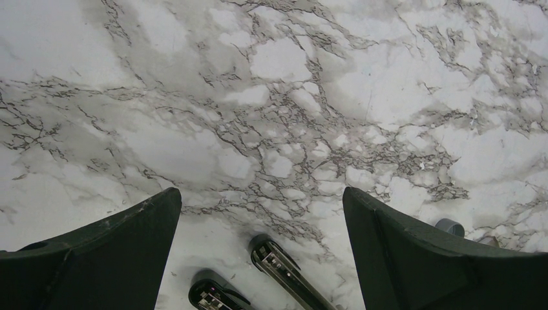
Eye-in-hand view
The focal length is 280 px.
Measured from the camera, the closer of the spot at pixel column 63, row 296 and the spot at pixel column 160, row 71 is the spot at pixel column 63, row 296.
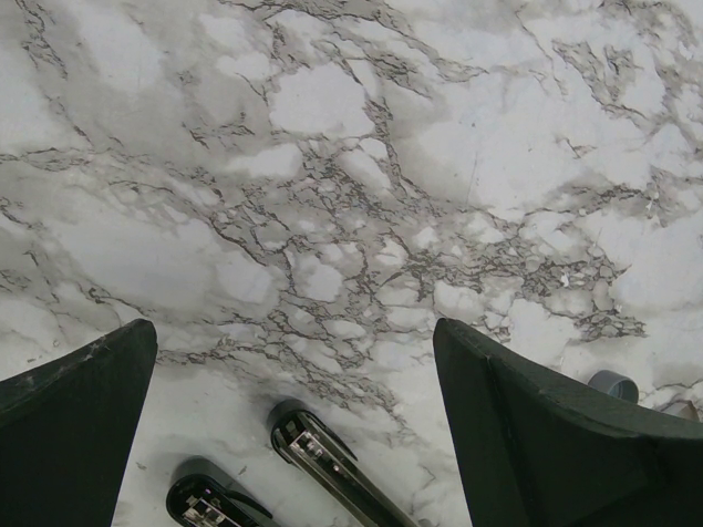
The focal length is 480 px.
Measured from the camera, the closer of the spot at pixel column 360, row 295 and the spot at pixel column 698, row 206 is the spot at pixel column 360, row 295.
